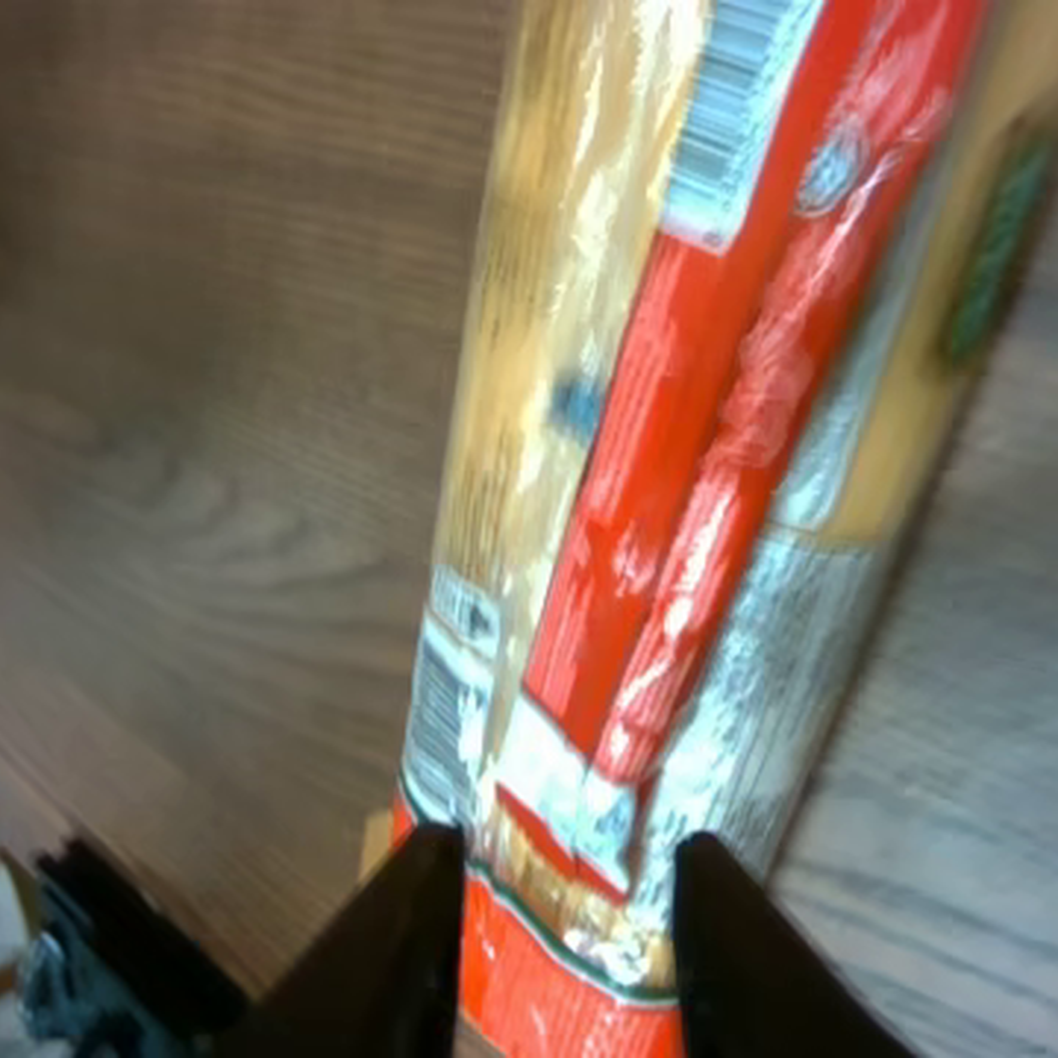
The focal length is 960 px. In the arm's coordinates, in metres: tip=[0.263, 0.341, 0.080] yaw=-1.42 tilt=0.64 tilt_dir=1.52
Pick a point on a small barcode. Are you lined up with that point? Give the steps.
Small barcode: pixel (747, 98)
Going straight down, the gripper lands at: (819, 651)
Error right in the picture ≈ -0.008 m
Error up in the picture ≈ 0.076 m
Picture right, in the arm's axes = (cos(yaw), sin(yaw)) = (cos(-1.42), sin(-1.42)) = (0.150, -0.989)
Picture up, in the arm's axes = (-sin(yaw), cos(yaw)) = (0.989, 0.150)
Move = error right × picture right + error up × picture up = -0.008 × (0.150, -0.989) + 0.076 × (0.989, 0.150) = (0.074, 0.019) m
New position = tip + move = (0.263, 0.341) + (0.074, 0.019) = (0.337, 0.360) m
Length of the move = √(0.074² + 0.019²) = 0.076 m
Lined up (within 0.02 m)? 0.076 ≥ 0.02, so no
